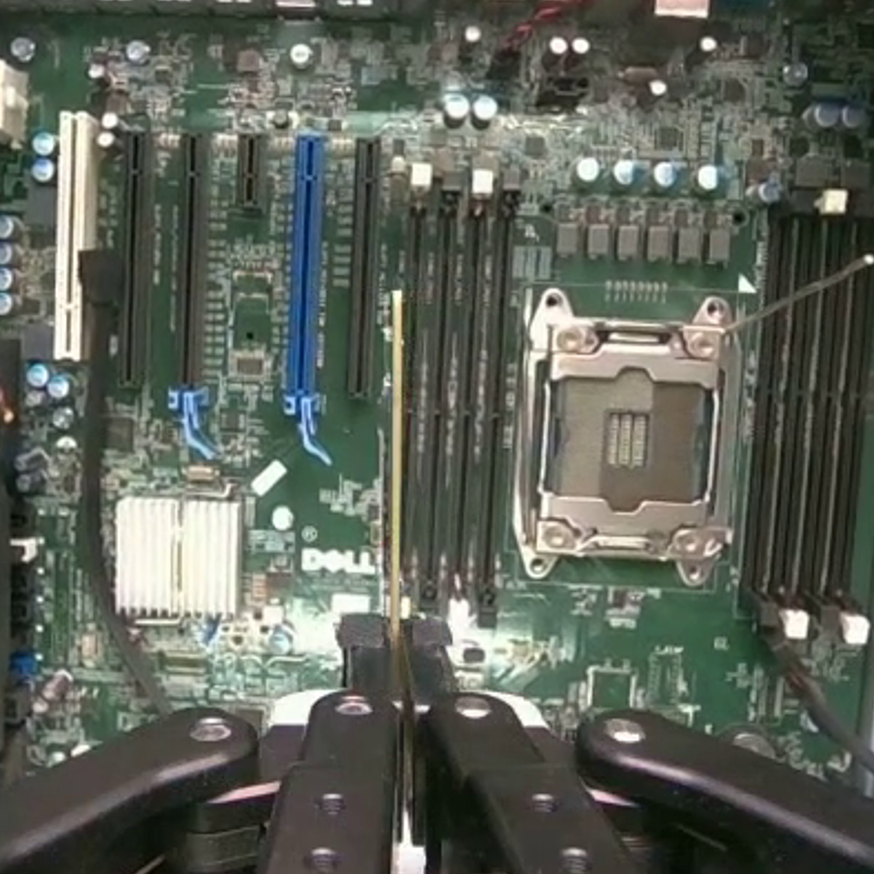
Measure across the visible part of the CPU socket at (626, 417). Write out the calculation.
Real size ≈ 8.4 cm
Endpoints: (619, 557), (632, 320)
Apparent size = √((632 - 619)² + (557 - 320)²) = 237 px
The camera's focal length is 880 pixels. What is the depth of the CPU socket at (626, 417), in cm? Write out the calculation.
Depth = focal length × real size / apparent size = 880 × 8.4 / 237 = 31.2 cm
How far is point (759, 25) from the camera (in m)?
0.299
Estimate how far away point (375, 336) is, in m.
0.311
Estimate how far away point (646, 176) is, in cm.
30.3
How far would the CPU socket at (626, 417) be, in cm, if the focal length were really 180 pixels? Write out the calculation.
Depth = focal length × real size / apparent size = 180 × 8.4 / 237 = 6.4 cm
